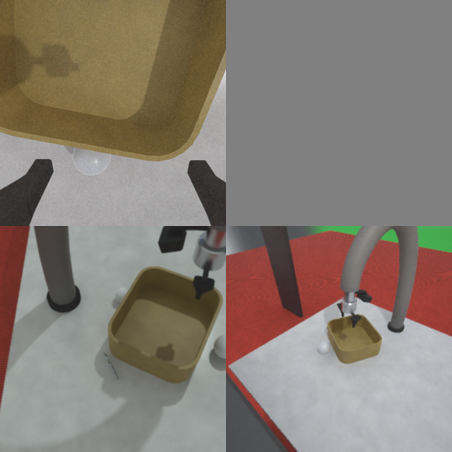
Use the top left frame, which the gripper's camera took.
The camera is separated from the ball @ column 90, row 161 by 0.25 meters.
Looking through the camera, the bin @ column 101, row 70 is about 0.25 meters away.
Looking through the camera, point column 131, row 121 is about 0.28 meters away.
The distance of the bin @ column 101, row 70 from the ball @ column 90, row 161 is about 0.12 meters.
